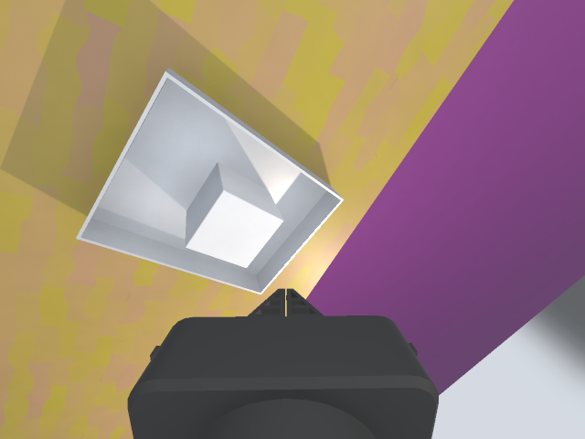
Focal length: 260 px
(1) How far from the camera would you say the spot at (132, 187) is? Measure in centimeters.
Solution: 22.4 cm
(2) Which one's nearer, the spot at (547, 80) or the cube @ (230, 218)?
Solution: The cube @ (230, 218)
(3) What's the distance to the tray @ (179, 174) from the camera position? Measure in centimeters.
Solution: 23.0 cm
